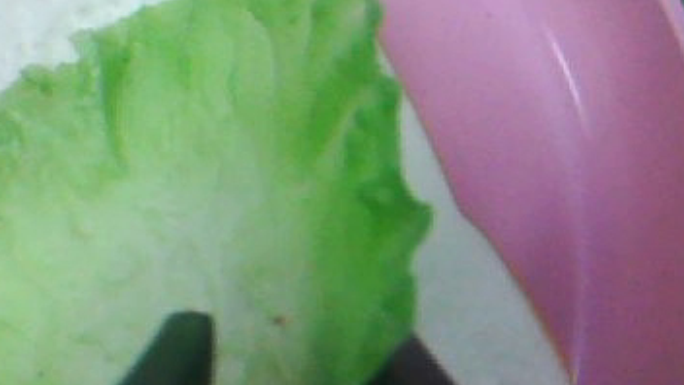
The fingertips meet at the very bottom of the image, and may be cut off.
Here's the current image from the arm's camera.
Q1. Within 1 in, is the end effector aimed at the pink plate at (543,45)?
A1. No.

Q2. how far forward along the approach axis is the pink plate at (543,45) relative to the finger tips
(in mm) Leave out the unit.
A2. 74

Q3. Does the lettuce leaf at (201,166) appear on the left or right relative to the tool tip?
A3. left

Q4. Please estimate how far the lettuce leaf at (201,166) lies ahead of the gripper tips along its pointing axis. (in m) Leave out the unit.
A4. 0.006

